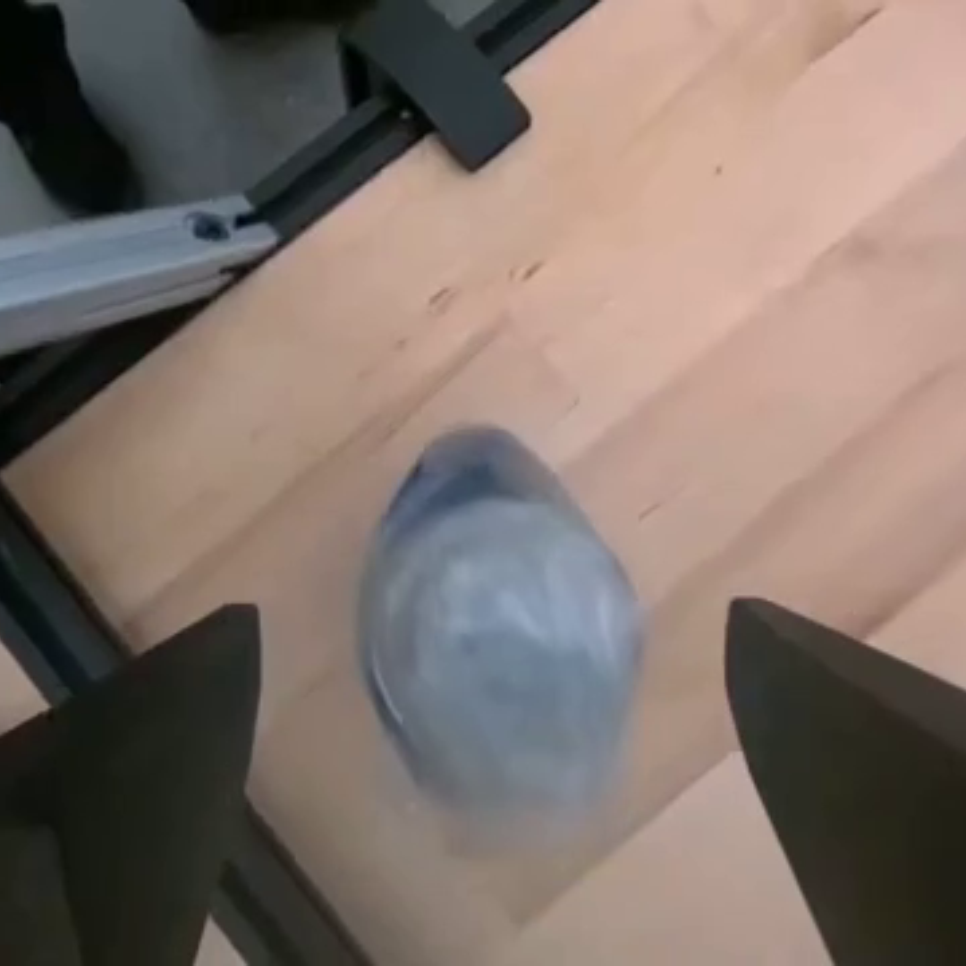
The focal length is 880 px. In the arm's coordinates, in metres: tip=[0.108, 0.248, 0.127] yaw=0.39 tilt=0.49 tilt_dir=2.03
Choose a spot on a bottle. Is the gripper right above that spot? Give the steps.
Bottle: at (500, 639)
Where the gripper would land: (481, 623)
Gap right in the image ≈ 0.004 m
Gap up in the image ≈ -0.004 m
Image right, in the arm's axes = (cos(yaw), sin(yaw)) = (cos(0.39), sin(0.39)) = (0.925, 0.380)
Image up, in the arm's axes = (-sin(yaw), cos(yaw)) = (-0.380, 0.925)
Move = gap right · image right + gap up · image up = 0.004 · (0.925, 0.380) + (-0.004) · (-0.380, 0.925) = (0.005, -0.002) m
Goal = tip + move = (0.108, 0.248) + (0.005, -0.002) = (0.113, 0.246) m
Distance to move = √(0.005² + (-0.002)²) = 0.005 m
Lined up (within 0.02 m)? 0.005 < 0.02, so yes
